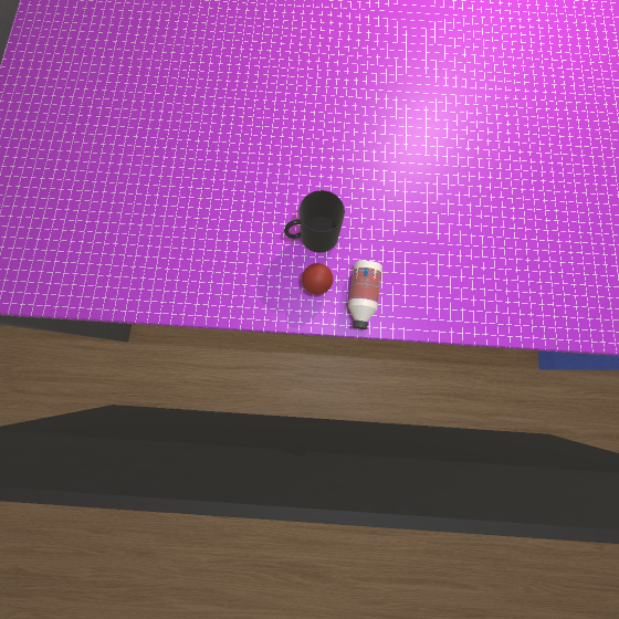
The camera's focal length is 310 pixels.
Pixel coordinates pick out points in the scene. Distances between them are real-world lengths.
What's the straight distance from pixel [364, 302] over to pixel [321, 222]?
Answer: Approx. 0.219 m.
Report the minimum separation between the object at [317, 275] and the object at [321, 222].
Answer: Approx. 0.038 m.
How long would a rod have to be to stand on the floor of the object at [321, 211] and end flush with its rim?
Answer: Approx. 0.101 m.
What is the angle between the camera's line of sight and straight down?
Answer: Approx. 11°.
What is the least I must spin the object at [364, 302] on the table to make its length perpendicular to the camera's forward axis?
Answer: Approx. 81°.
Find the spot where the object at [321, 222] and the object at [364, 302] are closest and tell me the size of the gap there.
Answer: Approx. 0.064 m.
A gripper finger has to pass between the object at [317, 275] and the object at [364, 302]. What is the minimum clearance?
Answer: Approx. 0.039 m.
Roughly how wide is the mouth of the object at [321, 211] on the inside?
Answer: Approx. 0.085 m.
